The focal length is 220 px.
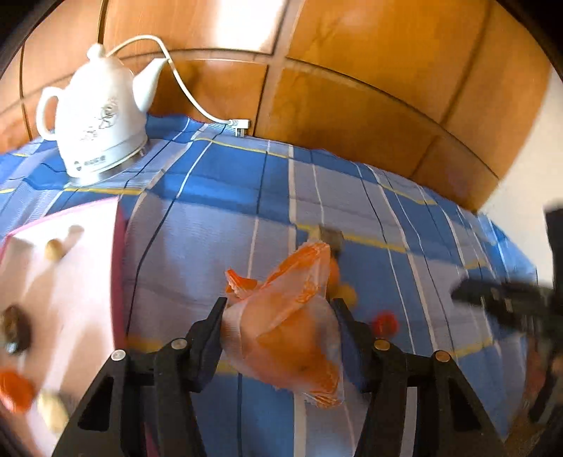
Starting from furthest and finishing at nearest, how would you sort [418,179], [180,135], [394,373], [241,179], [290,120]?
[418,179] → [290,120] → [180,135] → [241,179] → [394,373]

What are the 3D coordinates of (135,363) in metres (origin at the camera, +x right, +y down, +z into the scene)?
(-0.056, 0.046, 0.061)

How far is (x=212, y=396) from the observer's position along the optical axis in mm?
117

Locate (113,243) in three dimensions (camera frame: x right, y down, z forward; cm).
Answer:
(-13.3, -0.2, 13.6)

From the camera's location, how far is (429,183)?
0.465 meters

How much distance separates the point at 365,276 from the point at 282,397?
15.5cm

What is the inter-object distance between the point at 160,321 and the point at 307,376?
116mm

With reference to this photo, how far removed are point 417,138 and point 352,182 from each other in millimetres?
235

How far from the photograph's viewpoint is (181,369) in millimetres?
63

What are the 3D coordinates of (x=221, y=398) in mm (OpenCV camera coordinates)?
(-40, 105, 117)

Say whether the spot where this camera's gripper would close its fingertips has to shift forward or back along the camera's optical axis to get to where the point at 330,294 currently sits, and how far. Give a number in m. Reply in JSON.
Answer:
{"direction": "forward", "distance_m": 0.049}

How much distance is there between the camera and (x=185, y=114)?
34.5 cm

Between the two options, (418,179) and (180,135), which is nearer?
(180,135)

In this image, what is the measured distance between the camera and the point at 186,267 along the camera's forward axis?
174mm

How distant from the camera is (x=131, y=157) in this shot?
0.241 meters

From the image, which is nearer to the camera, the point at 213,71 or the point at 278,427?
the point at 278,427

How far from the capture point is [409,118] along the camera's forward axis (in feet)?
1.118

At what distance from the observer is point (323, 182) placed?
0.318 meters

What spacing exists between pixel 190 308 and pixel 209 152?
0.780ft

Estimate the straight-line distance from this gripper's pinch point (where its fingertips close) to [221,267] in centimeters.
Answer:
7.6

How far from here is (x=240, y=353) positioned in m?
0.085

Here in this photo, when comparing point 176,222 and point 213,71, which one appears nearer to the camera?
point 176,222

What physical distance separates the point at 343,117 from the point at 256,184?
24.8cm

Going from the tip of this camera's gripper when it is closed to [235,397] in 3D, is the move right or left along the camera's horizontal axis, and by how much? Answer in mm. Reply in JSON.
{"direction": "left", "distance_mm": 30}

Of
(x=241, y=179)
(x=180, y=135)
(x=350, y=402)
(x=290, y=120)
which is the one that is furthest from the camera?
(x=290, y=120)

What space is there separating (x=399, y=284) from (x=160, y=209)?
0.285 metres

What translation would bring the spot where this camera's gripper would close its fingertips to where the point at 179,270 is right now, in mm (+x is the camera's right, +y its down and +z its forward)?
(-85, -13, 39)
